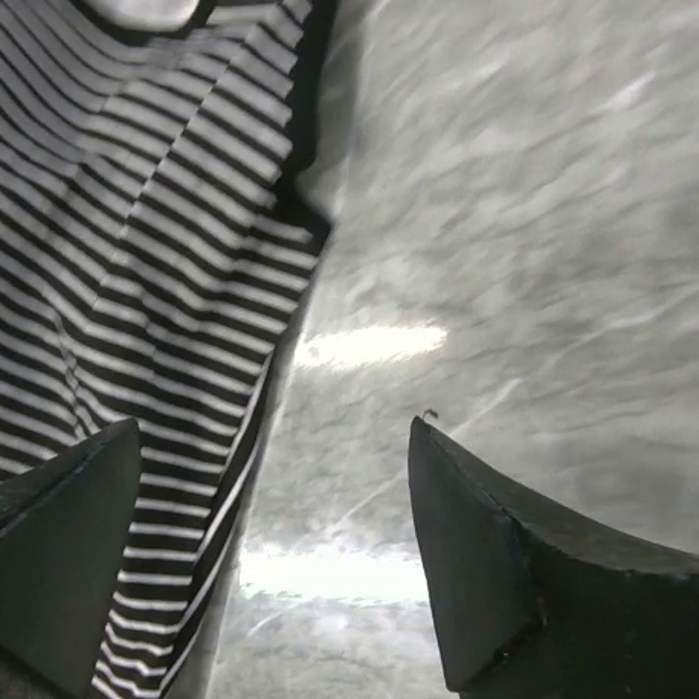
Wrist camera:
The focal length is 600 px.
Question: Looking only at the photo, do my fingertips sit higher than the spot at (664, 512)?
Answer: Yes.

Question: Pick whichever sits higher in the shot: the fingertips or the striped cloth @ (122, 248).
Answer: The striped cloth @ (122, 248).

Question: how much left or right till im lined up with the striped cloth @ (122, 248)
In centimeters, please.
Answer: 6.0 centimeters left.

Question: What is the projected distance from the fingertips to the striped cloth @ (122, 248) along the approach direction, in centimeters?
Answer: 9.8 centimeters.

